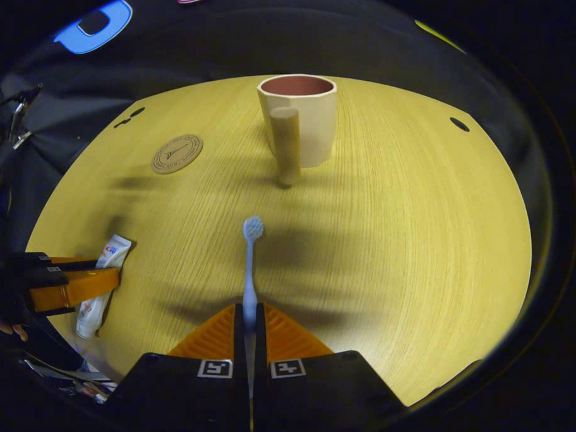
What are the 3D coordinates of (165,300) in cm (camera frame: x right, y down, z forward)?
(-11.5, 9.5, 15.4)

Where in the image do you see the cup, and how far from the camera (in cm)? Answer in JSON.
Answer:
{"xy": [298, 117], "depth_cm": 13.2}

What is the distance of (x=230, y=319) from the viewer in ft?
0.350

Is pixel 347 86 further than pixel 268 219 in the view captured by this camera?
Yes

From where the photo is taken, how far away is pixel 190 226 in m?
0.196

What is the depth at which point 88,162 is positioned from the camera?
0.996 feet

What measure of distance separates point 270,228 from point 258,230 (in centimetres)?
1.3

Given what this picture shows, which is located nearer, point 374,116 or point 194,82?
point 374,116

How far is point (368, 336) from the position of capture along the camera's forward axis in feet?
0.434

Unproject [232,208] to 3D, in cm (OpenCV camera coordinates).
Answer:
(-5.8, -0.9, 20.4)

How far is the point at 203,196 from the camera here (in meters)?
0.216

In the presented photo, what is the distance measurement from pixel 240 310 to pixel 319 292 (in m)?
0.067

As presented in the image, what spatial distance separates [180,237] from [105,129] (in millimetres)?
620

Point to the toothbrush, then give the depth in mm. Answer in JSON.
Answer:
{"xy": [250, 269], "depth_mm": 161}

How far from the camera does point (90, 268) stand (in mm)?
135

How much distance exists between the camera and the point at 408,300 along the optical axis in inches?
5.67

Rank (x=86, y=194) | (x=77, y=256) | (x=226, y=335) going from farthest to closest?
(x=86, y=194)
(x=77, y=256)
(x=226, y=335)

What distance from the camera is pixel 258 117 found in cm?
29.4

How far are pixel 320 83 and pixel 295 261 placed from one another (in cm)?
20.7
